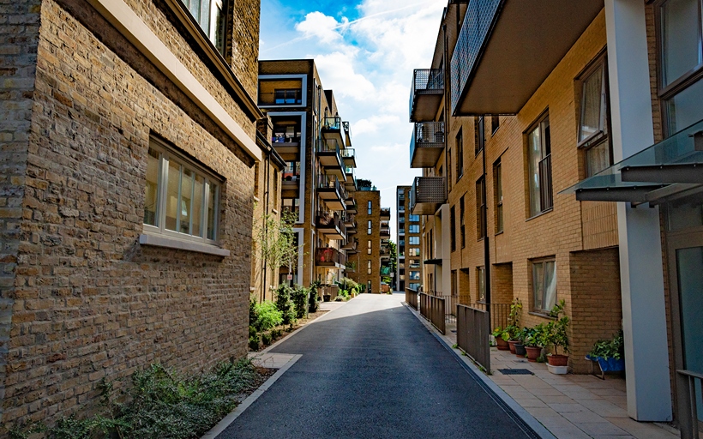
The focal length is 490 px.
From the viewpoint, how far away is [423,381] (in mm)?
8078

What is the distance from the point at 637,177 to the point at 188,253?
17.9ft

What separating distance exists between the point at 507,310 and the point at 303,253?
66.3 ft

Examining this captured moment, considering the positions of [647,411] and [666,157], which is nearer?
[666,157]

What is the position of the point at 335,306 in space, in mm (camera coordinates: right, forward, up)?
(-967, 29688, -5304)

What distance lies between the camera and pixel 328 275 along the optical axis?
138 ft

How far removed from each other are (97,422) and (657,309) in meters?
6.02

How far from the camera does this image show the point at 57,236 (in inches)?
157

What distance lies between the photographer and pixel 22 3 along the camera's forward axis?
3.84 m

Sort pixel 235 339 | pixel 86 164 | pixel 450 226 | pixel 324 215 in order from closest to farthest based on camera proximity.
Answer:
pixel 86 164 < pixel 235 339 < pixel 450 226 < pixel 324 215

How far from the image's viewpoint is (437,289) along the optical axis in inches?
1056

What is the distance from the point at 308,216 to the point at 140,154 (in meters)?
27.6

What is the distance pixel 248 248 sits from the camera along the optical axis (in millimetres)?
9328

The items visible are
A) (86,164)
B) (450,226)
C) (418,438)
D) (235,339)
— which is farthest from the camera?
(450,226)

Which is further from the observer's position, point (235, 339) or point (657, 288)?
point (235, 339)

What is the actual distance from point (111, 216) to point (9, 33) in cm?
176

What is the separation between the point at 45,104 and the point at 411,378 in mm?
6739

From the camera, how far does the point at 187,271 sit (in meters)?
6.63

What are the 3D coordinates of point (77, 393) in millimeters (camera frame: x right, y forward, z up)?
(-2382, 4234, -1517)

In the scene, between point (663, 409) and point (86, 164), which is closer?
point (86, 164)

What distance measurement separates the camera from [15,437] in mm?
3469

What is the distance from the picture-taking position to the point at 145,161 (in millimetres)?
5484

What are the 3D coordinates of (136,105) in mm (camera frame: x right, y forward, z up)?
(-2332, 5289, 1234)
